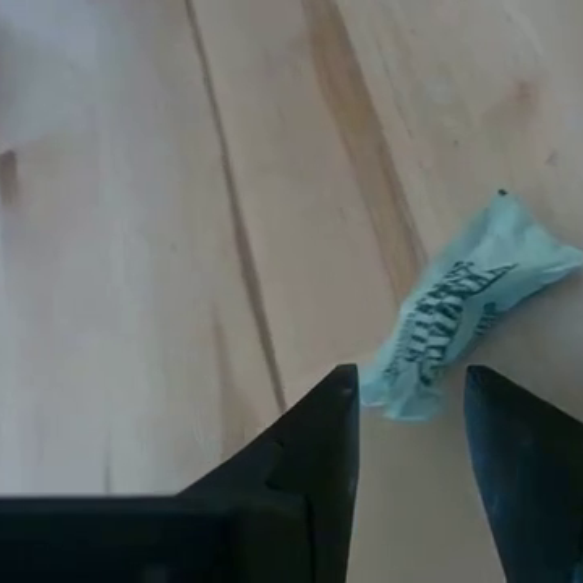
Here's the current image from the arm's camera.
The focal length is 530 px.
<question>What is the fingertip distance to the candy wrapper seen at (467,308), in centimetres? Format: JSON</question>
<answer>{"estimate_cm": 2.0}</answer>
